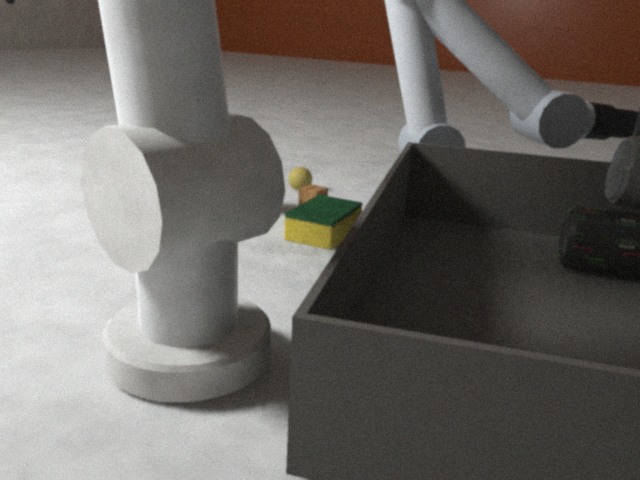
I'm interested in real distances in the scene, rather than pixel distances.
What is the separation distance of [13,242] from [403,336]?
61.0 cm

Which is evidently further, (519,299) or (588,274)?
(588,274)

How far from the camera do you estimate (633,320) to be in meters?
0.639

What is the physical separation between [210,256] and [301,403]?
0.144 metres

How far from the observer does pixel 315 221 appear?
0.789 m

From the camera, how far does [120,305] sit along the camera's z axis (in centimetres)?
61.7

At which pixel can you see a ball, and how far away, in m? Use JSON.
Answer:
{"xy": [299, 178], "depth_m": 1.030}

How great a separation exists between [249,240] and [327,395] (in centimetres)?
46.2

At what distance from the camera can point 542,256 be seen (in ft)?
2.643

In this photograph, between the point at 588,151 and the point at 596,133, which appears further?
the point at 588,151

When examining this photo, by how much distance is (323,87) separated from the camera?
264.0 centimetres

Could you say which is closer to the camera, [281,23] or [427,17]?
[427,17]

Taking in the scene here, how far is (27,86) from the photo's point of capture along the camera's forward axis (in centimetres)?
216.4

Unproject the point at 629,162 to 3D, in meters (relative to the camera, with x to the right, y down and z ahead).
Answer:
(0.368, -0.092, 0.706)

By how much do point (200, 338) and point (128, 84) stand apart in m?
0.203

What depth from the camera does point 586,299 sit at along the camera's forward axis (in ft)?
2.242

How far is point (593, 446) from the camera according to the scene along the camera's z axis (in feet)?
1.109

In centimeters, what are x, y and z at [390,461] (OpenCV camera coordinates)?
(4.5, 14.1, 37.7)
